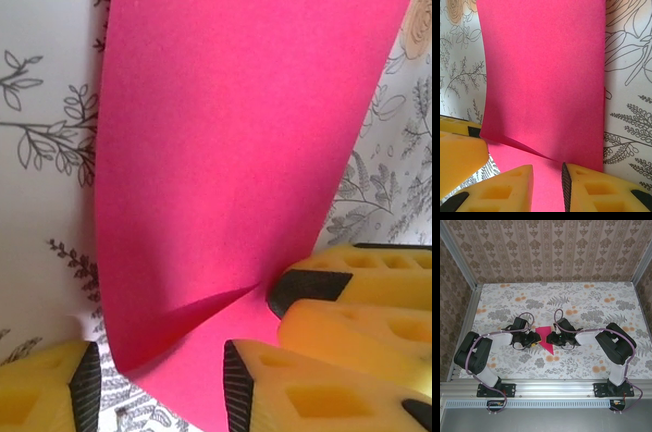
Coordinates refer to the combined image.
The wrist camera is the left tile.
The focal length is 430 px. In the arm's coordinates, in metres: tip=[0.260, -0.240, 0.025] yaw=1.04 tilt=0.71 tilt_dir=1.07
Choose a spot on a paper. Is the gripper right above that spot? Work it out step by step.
Paper: at (237, 126)
Going straight down, the gripper lands at: (139, 338)
Gap right in the picture ≈ 0.031 m
Gap up in the picture ≈ 0.045 m
Picture right, in the arm's axes = (cos(yaw), sin(yaw)) = (cos(1.04), sin(1.04)) = (0.506, 0.862)
Picture up, in the arm's axes = (-sin(yaw), cos(yaw)) = (-0.862, 0.506)
Move = gap right * picture right + gap up * picture up = 0.031 * (0.506, 0.862) + 0.045 * (-0.862, 0.506) = (-0.023, 0.049) m
Goal = tip + move = (0.260, -0.240) + (-0.023, 0.049) = (0.237, -0.191) m
Length of the move = sqrt((-0.023)^2 + 0.049^2) = 0.054 m
Lined up (within 0.02 m)? 0.054 >= 0.02, so no
